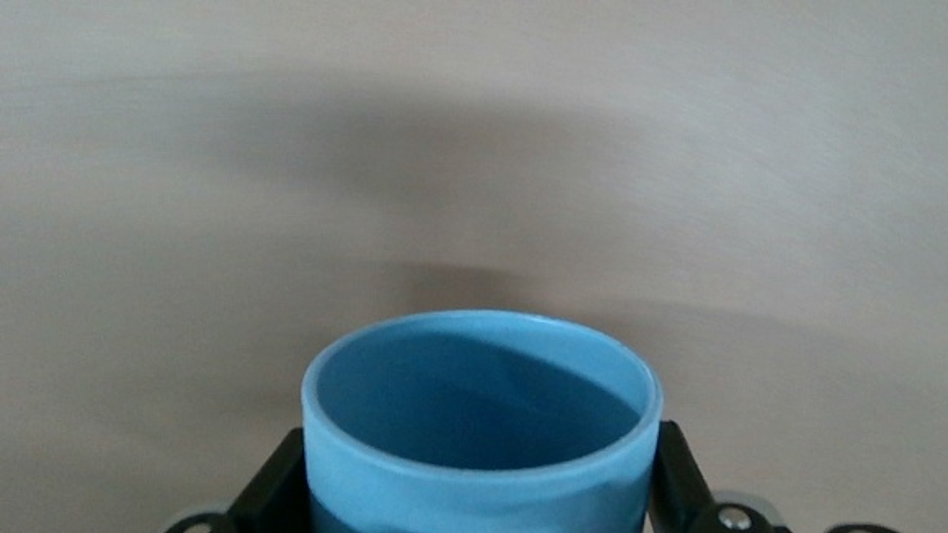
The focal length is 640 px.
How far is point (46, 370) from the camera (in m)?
0.259
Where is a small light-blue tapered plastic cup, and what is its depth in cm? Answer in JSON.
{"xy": [481, 442], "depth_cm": 17.9}
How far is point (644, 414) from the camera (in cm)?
12.9
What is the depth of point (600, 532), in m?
0.119
